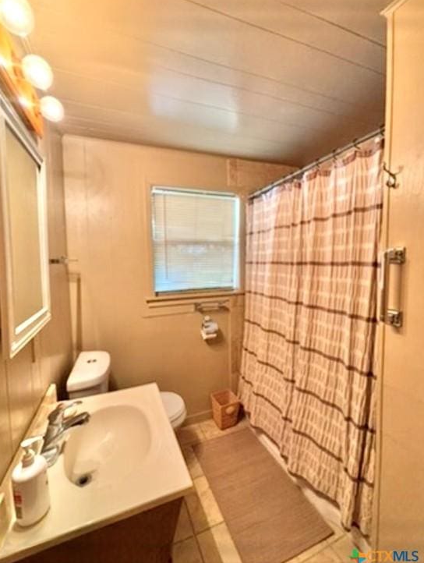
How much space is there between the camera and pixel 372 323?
1.12 meters

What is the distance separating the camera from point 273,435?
176 centimetres

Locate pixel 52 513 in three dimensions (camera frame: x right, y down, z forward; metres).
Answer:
(-0.43, 0.62, 0.66)

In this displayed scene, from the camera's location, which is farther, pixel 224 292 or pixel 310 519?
pixel 224 292

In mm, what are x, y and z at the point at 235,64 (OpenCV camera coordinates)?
(99, -919, 1037)

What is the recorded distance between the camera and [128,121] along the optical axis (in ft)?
4.83

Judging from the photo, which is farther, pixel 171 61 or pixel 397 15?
pixel 171 61

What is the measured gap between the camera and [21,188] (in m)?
0.78

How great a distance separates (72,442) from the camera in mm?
1017

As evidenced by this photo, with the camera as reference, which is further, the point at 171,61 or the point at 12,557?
the point at 171,61

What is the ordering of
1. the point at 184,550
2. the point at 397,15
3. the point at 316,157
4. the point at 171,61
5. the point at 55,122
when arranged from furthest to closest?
1. the point at 316,157
2. the point at 55,122
3. the point at 184,550
4. the point at 171,61
5. the point at 397,15

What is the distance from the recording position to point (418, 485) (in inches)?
31.5

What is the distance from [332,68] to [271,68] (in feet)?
0.86

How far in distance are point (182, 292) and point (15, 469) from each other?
4.86 ft

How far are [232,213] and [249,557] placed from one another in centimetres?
215

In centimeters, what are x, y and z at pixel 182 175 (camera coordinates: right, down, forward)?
(-23, -84, 194)

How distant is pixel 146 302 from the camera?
6.24 feet

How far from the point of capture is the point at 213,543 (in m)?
1.25

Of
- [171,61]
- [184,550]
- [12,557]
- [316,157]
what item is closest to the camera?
[12,557]

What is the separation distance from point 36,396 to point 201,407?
1.48 meters

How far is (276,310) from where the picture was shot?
5.89ft

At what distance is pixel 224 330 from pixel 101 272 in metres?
1.10

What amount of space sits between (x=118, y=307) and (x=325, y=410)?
147 cm
